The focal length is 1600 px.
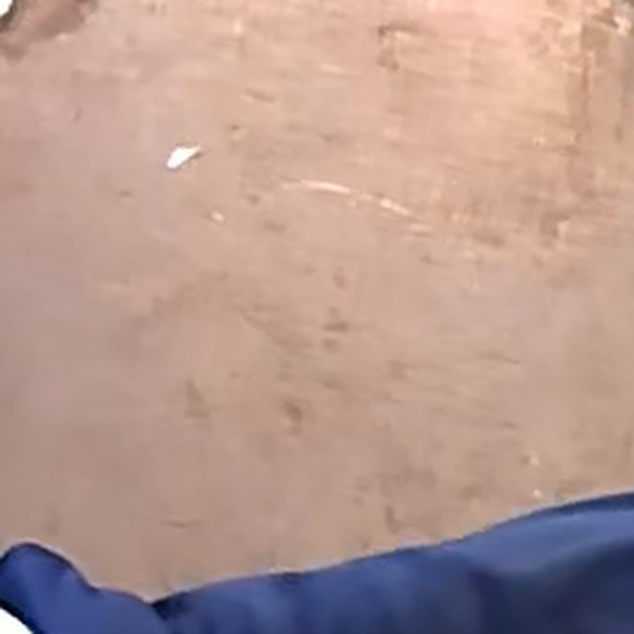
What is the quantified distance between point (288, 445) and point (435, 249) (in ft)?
0.596

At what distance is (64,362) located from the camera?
43.43 inches

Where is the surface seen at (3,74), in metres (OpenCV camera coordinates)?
(-0.237, -0.185, 1.238)

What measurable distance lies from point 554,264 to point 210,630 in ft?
2.001

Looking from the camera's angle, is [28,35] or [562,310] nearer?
[562,310]

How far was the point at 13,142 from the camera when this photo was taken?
3.964ft

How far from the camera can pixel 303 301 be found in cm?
112.6

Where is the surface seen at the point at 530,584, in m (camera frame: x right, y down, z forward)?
(0.071, 0.089, 0.531)

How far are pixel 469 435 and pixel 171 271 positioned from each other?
0.802 feet

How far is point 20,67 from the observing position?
4.073 ft

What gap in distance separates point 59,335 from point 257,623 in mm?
581

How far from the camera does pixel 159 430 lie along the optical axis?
107.6 centimetres

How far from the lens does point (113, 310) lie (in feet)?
3.698

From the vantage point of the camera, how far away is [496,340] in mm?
1100

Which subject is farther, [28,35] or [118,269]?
[28,35]

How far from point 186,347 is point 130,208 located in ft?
0.420

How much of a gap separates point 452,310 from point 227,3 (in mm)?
331

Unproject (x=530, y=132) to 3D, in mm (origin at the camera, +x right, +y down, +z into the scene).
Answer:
(159, -137, 1186)

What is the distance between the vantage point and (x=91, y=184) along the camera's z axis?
1183 mm

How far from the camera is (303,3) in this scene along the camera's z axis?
1.258 meters
